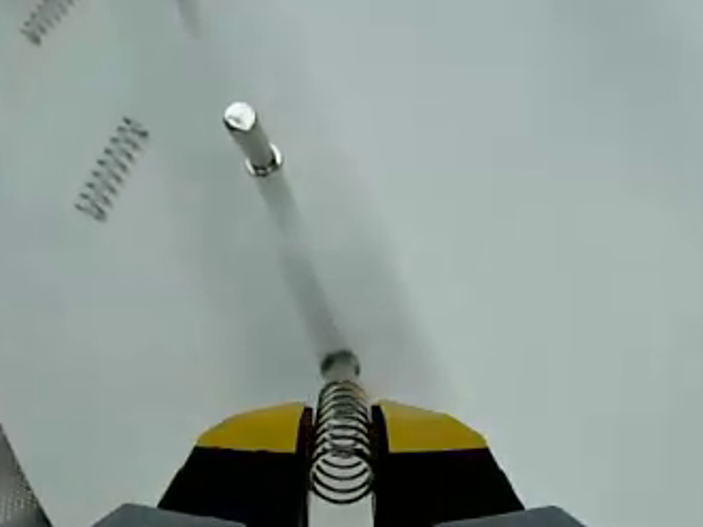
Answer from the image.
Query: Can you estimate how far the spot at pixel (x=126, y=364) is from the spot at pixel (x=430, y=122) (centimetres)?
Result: About 18.5 centimetres.
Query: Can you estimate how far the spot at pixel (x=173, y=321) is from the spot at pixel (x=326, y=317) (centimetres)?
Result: About 7.0 centimetres.
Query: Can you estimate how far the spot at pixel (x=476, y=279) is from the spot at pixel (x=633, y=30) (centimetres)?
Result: About 19.2 centimetres.
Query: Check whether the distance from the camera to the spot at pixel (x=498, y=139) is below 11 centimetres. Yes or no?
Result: No.
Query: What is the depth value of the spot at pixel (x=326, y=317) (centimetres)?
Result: About 19.6 centimetres.
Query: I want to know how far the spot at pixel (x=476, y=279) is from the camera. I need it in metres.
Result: About 0.200 metres.
